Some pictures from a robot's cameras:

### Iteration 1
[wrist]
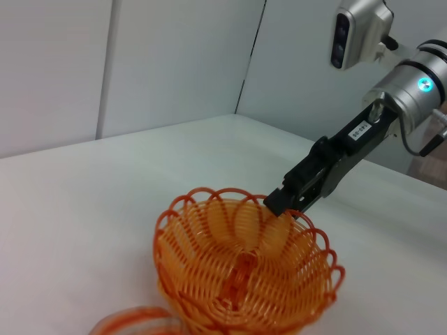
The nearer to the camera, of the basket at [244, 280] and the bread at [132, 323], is the bread.
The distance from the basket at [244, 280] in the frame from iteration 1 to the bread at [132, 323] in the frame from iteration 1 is 0.114m.

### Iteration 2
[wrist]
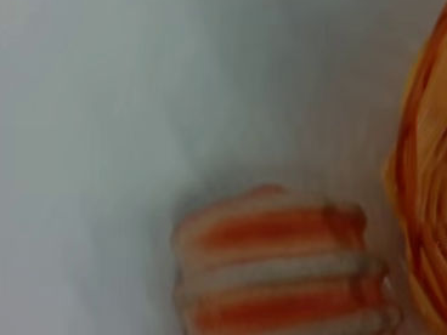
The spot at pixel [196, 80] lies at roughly 0.231m from the camera.
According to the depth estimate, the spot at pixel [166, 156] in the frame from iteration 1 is 0.570m from the camera.
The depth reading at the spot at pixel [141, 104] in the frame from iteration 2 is 0.223m.
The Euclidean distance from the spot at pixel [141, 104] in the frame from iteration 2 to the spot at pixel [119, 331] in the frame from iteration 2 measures 0.068m.
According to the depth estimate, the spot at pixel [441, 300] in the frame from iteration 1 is 0.399m from the camera.
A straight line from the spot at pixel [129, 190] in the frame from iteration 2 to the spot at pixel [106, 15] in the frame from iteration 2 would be 0.056m long.
